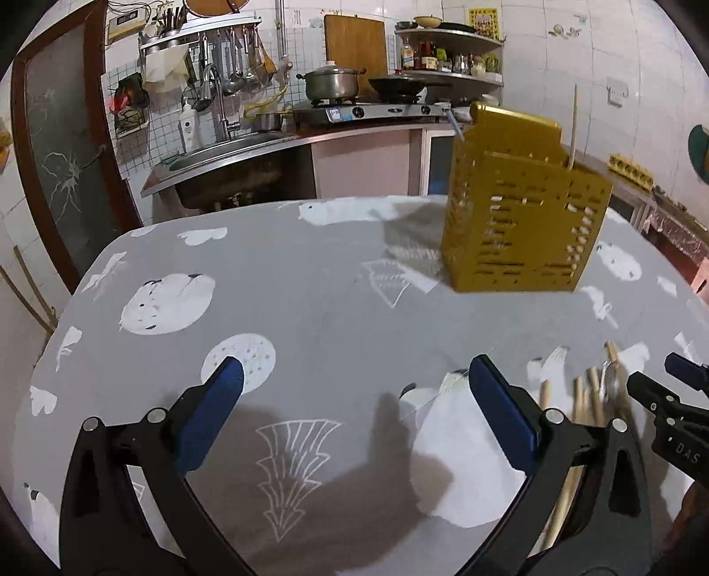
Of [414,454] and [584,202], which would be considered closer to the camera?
[414,454]

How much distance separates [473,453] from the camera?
129 millimetres

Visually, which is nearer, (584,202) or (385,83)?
(584,202)

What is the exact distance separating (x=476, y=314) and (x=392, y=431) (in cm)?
12.4

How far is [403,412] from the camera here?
0.513ft

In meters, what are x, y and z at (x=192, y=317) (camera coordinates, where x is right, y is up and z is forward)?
(-0.150, -0.032, 0.220)

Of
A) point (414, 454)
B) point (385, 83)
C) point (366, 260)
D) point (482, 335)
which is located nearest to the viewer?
point (414, 454)

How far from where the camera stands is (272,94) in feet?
3.69

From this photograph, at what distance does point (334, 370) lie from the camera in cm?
18.3

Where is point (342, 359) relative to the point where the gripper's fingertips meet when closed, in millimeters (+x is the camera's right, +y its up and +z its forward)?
(-8, -20, 59)

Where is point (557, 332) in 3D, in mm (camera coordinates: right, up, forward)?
(178, -45, 190)

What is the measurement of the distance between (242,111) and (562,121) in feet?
6.12

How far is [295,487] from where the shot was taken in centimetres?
11.9

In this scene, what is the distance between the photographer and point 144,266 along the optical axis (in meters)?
0.28

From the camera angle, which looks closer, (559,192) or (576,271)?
(559,192)

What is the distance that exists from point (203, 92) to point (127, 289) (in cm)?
92.3

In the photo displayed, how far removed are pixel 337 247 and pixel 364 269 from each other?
0.155 feet

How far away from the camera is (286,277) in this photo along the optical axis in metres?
0.26

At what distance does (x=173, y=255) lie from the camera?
0.973 feet

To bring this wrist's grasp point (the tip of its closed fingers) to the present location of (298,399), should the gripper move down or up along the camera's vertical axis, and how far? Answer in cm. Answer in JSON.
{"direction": "down", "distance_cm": 4.2}

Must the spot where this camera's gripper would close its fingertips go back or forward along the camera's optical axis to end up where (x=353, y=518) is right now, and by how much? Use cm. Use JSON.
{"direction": "back", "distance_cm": 2.6}

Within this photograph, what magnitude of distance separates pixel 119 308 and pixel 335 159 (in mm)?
956

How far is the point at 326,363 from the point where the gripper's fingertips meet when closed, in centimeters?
6.4

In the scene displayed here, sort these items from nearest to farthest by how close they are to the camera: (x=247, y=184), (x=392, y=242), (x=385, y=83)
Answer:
(x=392, y=242) → (x=247, y=184) → (x=385, y=83)

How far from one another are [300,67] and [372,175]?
0.77m

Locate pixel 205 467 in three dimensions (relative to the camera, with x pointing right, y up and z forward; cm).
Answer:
(-9.2, -11.4, 12.1)

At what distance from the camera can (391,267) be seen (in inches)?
10.43
